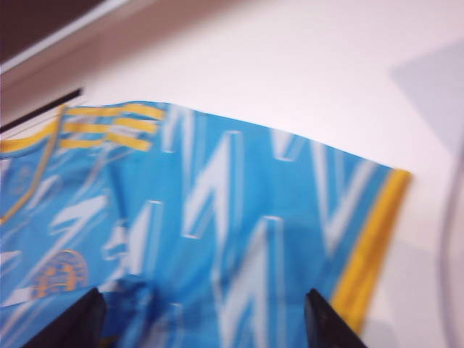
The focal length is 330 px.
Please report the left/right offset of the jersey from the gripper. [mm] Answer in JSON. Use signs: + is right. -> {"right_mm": -21}
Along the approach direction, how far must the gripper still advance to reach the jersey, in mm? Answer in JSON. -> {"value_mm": 147}
